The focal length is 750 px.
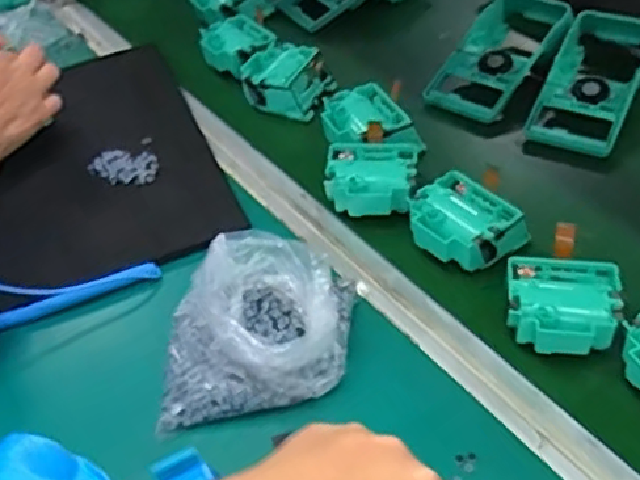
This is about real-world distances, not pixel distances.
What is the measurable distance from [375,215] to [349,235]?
0.027 meters

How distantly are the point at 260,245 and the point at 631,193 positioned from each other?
0.326m

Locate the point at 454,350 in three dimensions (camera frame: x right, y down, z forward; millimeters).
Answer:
(92, 76, 514)

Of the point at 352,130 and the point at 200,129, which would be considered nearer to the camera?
the point at 352,130

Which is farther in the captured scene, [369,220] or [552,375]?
[369,220]

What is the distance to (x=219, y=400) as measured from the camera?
1.587 ft

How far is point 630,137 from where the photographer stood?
26.85 inches

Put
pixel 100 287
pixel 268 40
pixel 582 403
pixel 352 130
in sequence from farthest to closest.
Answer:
pixel 268 40
pixel 352 130
pixel 100 287
pixel 582 403

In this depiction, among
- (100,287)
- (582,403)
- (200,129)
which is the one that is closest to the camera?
(582,403)

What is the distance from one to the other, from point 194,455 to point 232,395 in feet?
0.525

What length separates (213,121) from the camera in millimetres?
737

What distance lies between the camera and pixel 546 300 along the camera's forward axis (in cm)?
50.1

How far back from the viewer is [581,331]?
0.480 metres

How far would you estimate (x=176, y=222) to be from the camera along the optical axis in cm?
68.0

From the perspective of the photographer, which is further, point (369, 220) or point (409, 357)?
point (369, 220)

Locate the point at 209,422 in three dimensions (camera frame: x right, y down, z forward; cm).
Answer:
(-7.1, 11.7, 48.4)

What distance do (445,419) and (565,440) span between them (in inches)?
2.92

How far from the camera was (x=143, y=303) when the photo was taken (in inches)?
23.10

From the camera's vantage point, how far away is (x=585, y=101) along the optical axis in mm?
705

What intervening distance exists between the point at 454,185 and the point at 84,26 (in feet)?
1.899

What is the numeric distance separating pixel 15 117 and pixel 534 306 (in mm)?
445

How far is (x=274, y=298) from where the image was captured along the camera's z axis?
0.548 m

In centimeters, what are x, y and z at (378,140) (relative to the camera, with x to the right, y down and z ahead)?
(5.1, -8.6, 65.3)
